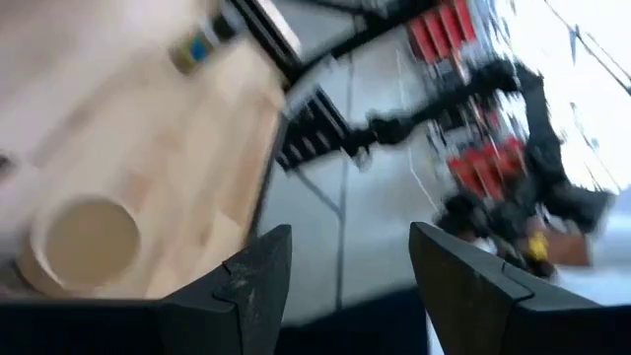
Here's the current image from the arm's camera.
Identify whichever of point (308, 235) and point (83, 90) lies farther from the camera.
Point (308, 235).
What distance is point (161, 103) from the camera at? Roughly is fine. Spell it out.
Forty centimetres.
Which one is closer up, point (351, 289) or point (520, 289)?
Point (520, 289).
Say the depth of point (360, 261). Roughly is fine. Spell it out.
Two hundred forty-eight centimetres.
